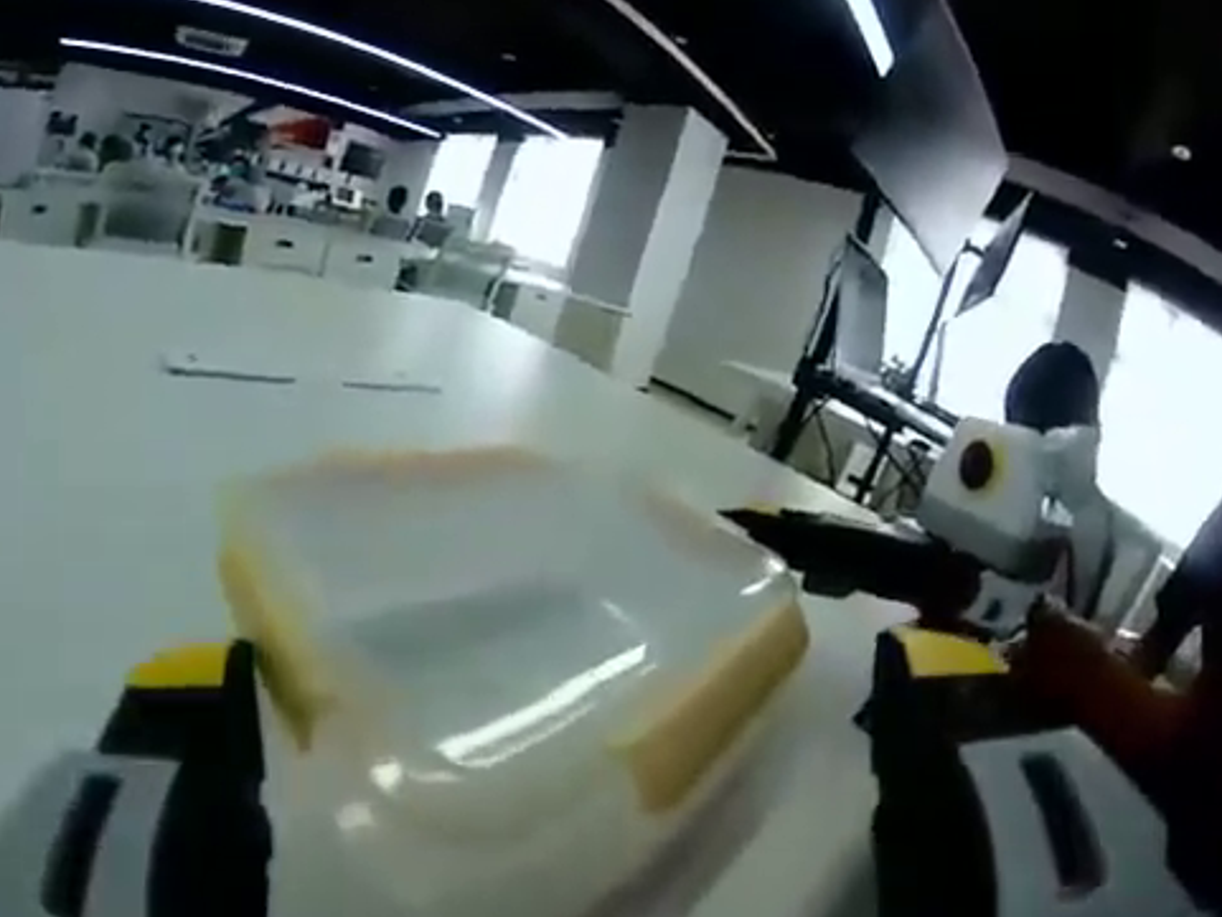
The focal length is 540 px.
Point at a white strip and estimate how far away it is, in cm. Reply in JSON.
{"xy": [316, 92], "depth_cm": 539.5}
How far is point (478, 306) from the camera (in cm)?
294.7
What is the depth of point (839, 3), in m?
2.136
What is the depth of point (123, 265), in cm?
63.5
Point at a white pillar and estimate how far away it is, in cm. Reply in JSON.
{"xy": [661, 168], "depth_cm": 446.4}
